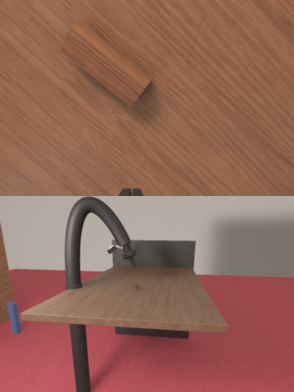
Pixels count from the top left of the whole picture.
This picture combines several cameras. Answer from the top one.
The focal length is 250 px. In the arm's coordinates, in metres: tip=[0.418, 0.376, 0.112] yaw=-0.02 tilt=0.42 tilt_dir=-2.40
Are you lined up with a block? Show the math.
Block: at (104, 63)
Where the gripper would land: (173, 110)
Error right in the picture ≈ -0.056 m
Error up in the picture ≈ 0.043 m
Picture right, in the arm's axes = (cos(yaw), sin(yaw)) = (cos(-0.02), sin(-0.02)) = (1.000, -0.020)
Picture up, in the arm's axes = (-sin(yaw), cos(yaw)) = (0.020, 1.000)
Move = error right × picture right + error up × picture up = -0.056 × (1.000, -0.020) + 0.043 × (0.020, 1.000) = (-0.055, 0.044) m
Target = tip + move = (0.418, 0.376) + (-0.055, 0.044) = (0.363, 0.420) m
Length of the move = √((-0.055)² + 0.044²) = 0.070 m
Lined up (within 0.02 m)? 0.070 ≥ 0.02, so no
